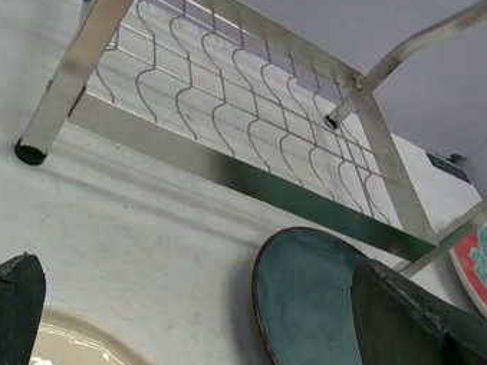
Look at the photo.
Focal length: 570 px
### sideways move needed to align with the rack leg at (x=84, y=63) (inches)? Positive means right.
-3.2

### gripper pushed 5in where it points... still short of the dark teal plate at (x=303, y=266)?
yes

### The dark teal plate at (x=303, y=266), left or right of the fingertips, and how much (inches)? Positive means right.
3.3

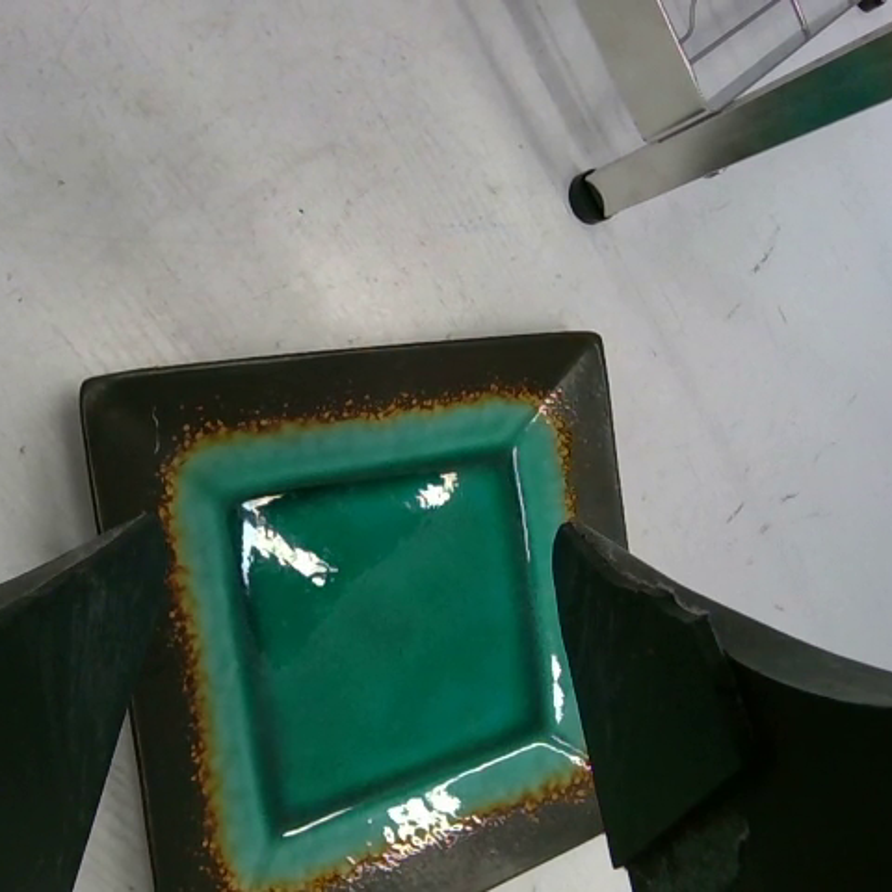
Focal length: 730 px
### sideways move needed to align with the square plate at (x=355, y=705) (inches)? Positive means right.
-0.2

